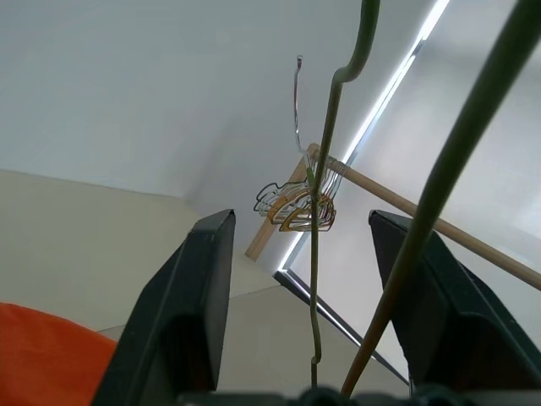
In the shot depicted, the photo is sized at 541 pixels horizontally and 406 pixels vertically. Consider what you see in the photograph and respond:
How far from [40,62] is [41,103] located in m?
0.070

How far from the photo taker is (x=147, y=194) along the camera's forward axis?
88.4cm

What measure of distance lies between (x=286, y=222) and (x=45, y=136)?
490 mm

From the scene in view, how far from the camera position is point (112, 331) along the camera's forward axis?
0.381 m

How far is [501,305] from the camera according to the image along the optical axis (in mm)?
64

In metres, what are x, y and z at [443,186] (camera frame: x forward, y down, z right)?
(0.062, -0.003, 0.032)

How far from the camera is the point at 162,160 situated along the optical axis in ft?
2.773

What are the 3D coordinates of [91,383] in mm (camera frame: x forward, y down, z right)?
(292, 160, -159)

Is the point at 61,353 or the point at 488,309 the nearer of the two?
the point at 488,309

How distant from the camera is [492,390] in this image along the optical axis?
0.064 m

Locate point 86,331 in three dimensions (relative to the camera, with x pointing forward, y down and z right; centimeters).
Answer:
(34.0, 13.2, -19.0)

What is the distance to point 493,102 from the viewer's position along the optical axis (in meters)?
0.061

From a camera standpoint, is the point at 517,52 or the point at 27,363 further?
the point at 27,363

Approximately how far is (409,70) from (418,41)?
130mm

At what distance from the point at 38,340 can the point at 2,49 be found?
44.9 cm

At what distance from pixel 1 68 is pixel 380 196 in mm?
740

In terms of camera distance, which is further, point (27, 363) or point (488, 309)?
point (27, 363)

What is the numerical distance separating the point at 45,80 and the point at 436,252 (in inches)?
26.71

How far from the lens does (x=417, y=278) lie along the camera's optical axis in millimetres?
70

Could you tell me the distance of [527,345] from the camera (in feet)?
0.199

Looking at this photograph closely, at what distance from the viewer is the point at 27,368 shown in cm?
27.7
